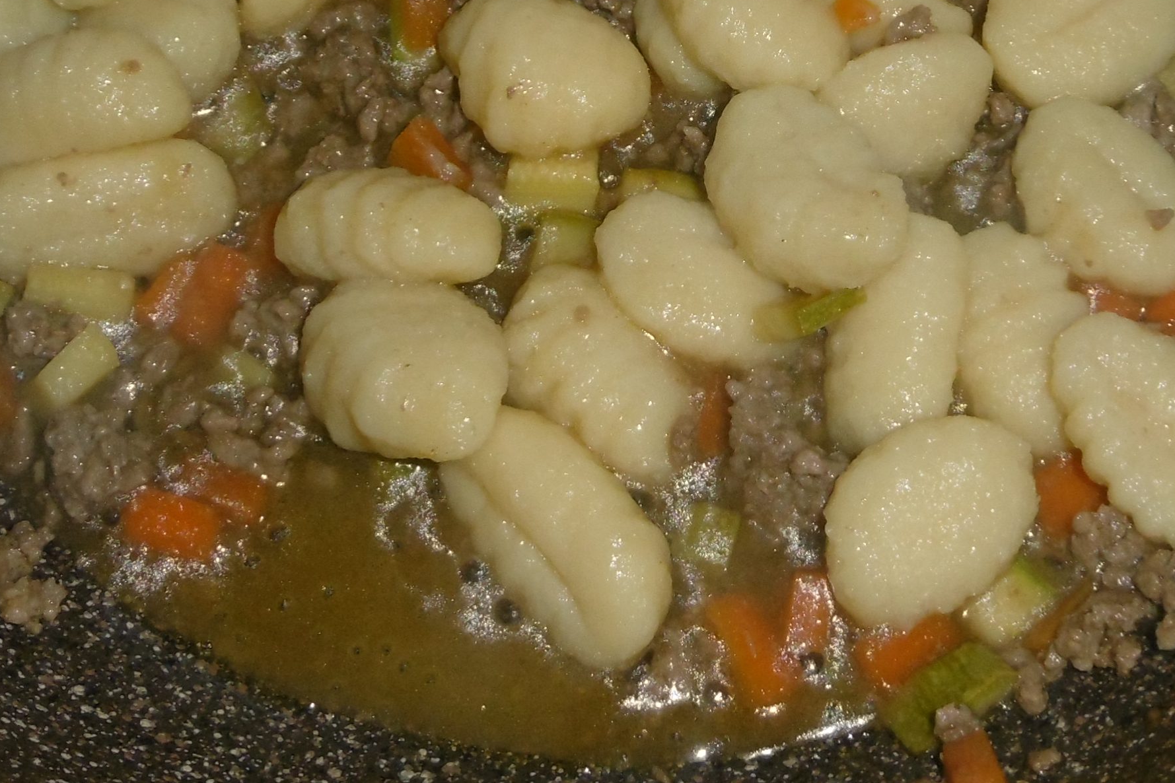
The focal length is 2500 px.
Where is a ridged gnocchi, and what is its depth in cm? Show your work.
Location: (564, 540)
Edges: (489, 438), (644, 650)
Size in the image = √((644 − 489)² + (650 − 438)²) = 263 px
Real size ≈ 3.3 cm
Depth = focal length × real size / size in the image = 2500 × 3.3 / 263 = 31.4 cm
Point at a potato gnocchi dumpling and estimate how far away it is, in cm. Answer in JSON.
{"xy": [101, 210], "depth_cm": 32.8}
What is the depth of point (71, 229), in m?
0.329
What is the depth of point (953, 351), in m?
0.319
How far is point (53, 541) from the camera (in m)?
0.329
